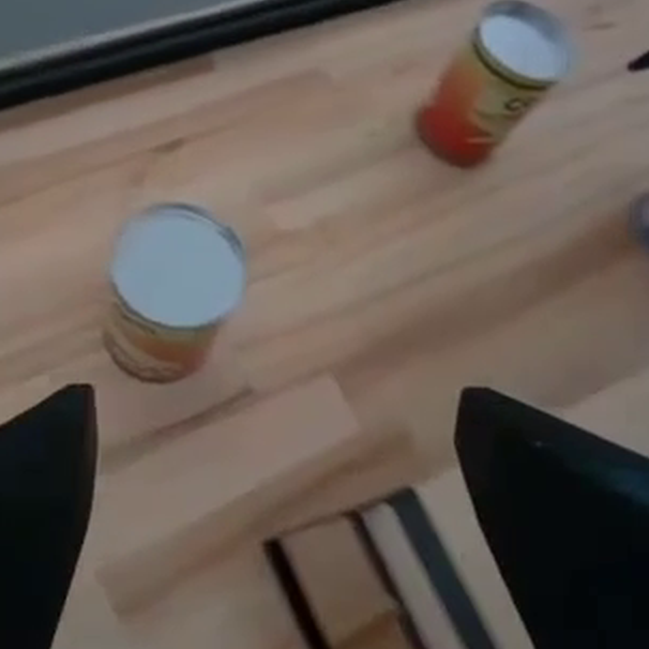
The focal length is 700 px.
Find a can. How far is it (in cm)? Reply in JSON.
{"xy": [180, 251], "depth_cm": 34.4}
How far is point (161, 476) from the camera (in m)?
0.395
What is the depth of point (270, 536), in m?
0.393
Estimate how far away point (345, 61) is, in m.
0.547
